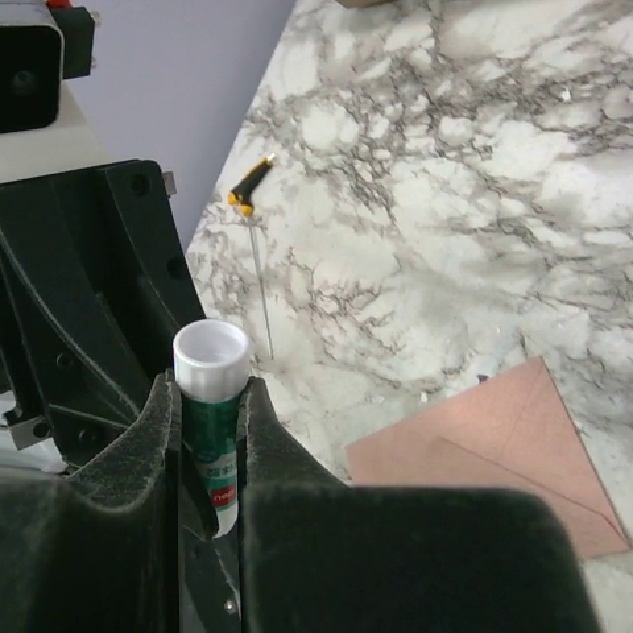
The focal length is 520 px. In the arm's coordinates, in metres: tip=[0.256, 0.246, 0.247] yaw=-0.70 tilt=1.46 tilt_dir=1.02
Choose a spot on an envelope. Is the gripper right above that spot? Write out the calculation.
Envelope: at (504, 434)
Where the gripper would land: (586, 485)
Offset right in the picture ≈ -0.036 m
Offset up in the picture ≈ 0.036 m
Picture right, in the arm's axes = (cos(yaw), sin(yaw)) = (cos(-0.70), sin(-0.70)) = (0.765, -0.644)
Picture up, in the arm's axes = (-sin(yaw), cos(yaw)) = (0.644, 0.765)
Move = offset right × picture right + offset up × picture up = -0.036 × (0.765, -0.644) + 0.036 × (0.644, 0.765) = (-0.004, 0.051) m
Target = tip + move = (0.256, 0.246) + (-0.004, 0.051) = (0.252, 0.297) m
Length of the move = √((-0.004)² + 0.051²) = 0.051 m
Lined up (within 0.02 m)? 0.051 ≥ 0.02, so no
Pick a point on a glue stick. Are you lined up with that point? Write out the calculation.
Glue stick: at (210, 348)
Where the gripper would land: (586, 485)
Offset right in the picture ≈ 0.015 m (as if seen from straight overhead; perspective puts the point's pixel left of the landing spot)
Offset up in the picture ≈ 0.002 m
Picture right, in the arm's axes = (cos(yaw), sin(yaw)) = (cos(-0.70), sin(-0.70)) = (0.765, -0.644)
Picture up, in the arm's axes = (-sin(yaw), cos(yaw)) = (0.644, 0.765)
Move = offset right × picture right + offset up × picture up = 0.015 × (0.765, -0.644) + 0.002 × (0.644, 0.765) = (0.013, -0.008) m
Target = tip + move = (0.256, 0.246) + (0.013, -0.008) = (0.269, 0.238) m
Length of the move = √(0.013² + (-0.008)²) = 0.015 m
Lined up (within 0.02 m)? 0.015 < 0.02, so yes
